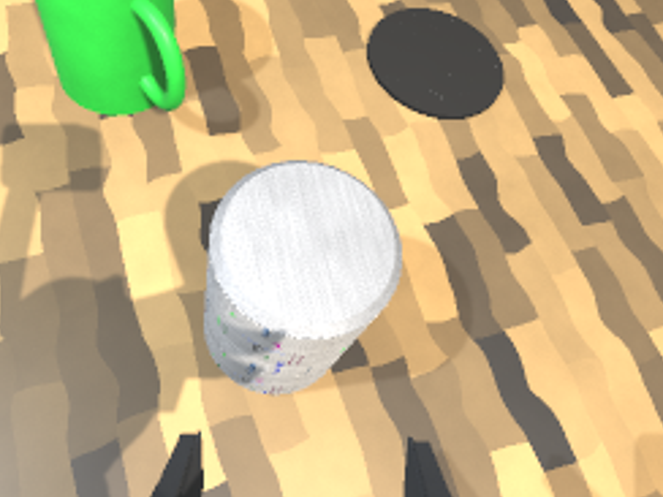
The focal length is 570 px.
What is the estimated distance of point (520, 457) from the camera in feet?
1.02

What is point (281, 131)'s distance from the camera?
36.5 cm

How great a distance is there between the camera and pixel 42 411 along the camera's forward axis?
269 mm

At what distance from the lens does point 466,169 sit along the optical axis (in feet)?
1.26

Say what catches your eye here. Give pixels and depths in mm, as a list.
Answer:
- coaster (436,63): 414 mm
- mug (107,6): 269 mm
- can (294,272): 206 mm

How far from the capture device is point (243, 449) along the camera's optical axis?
282 millimetres

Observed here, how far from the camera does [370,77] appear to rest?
0.40m

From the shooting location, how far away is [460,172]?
0.38m

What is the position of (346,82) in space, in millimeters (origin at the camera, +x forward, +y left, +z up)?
(394, -10, 116)

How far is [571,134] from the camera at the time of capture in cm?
41.8
